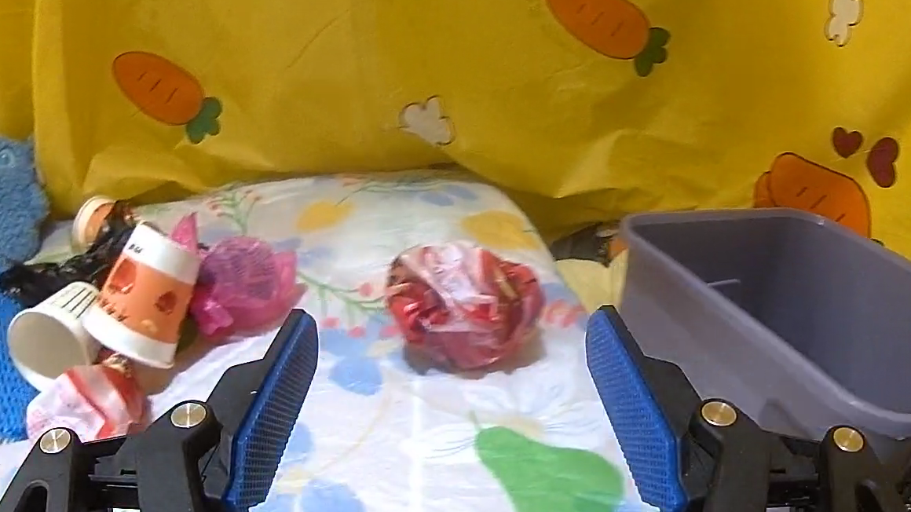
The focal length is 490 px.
Before I do anything, I need to know how wide the crumpled red wrapper ball is. Use a full sentence.
A gripper closing on the crumpled red wrapper ball needs an opening of about 3.6 inches.
how far apart the crumpled red wrapper ball at column 465, row 306 and the grey bin at column 806, row 314
Use a full sentence.
From the crumpled red wrapper ball to the grey bin it is 12.5 inches.
Of the crumpled red wrapper ball and the grey bin, which has the smaller depth? Use a full sentence.
Of the crumpled red wrapper ball and the grey bin, the shallower in depth is the crumpled red wrapper ball.
